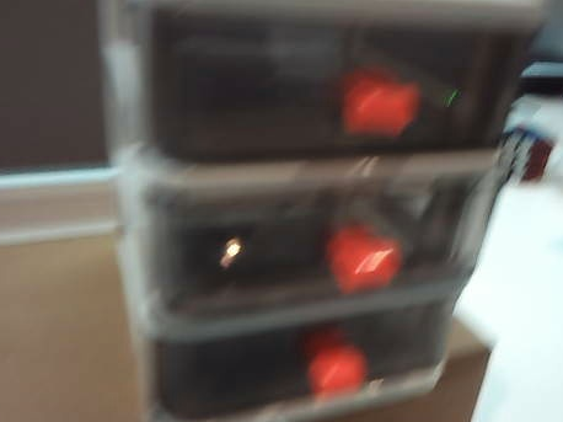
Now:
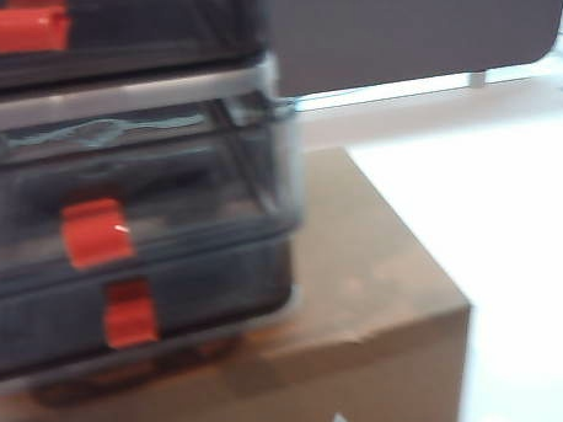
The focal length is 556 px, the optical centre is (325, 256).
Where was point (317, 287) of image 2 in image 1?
hidden
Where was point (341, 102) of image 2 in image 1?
hidden
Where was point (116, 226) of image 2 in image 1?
moved
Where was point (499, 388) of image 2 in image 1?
[483, 420]
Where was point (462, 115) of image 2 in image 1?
hidden
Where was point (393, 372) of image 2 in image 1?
[427, 404]
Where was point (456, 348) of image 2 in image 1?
[474, 382]
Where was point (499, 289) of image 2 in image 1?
hidden
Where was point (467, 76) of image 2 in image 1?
hidden
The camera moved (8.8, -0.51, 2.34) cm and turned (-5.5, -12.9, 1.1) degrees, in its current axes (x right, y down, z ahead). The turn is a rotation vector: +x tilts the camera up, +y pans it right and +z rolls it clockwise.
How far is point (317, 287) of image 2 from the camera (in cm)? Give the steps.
Match in image 1: hidden, so can't triangulate
Depth ≈ 26.8 cm
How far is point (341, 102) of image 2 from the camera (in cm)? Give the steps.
Match in image 1: hidden, so can't triangulate
Depth ≈ 71.9 cm
